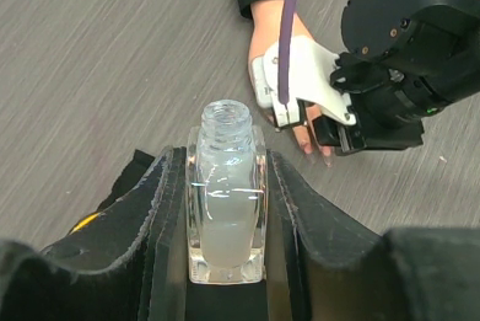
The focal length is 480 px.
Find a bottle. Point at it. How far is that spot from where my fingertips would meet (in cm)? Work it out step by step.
Where the fingertips would meet: pixel (225, 159), depth ≈ 14.9 cm
Bottle: pixel (226, 149), depth ≈ 11.4 cm
Ahead = object depth - fingertip depth = 11.4 - 14.9 = -3.5 cm
Right of the fingertips ≈ 0.1 cm
Down from the fingertips ≈ -0.7 cm
Straight-line distance = sqrt(ahead^2 + right^2 + down^2) = sqrt((-3.5)^2 + 0.1^2 + (-0.7)^2) = 3.6 cm
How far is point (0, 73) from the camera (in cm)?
59.3
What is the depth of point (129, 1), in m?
0.624
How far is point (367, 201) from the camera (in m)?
0.500
